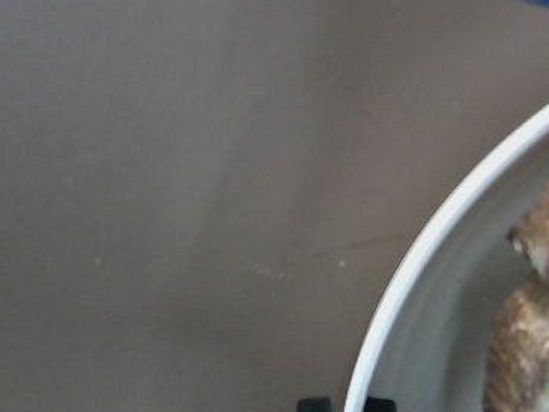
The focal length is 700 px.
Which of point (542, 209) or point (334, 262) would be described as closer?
point (542, 209)

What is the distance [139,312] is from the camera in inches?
5.82

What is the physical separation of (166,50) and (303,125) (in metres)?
0.030

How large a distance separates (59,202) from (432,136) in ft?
0.250

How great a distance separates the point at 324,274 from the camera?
5.98 inches

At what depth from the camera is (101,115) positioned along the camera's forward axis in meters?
0.132

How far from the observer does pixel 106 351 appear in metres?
0.150

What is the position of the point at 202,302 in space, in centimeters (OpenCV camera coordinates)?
(-1.5, 2.1, 14.9)

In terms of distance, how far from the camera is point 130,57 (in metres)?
0.129

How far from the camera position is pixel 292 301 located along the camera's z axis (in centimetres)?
15.3

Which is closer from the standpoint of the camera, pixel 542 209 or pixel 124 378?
pixel 542 209

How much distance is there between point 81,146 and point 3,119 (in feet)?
0.048

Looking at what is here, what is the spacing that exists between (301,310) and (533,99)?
67mm

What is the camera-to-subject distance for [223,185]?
14.1cm

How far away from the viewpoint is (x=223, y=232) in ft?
0.474

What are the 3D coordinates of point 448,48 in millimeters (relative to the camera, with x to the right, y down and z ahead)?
(35, -31, 138)

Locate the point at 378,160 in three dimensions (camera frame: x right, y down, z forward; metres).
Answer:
(0.022, -0.010, 0.144)

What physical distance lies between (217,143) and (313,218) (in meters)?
0.026

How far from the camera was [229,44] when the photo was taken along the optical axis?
0.429 feet
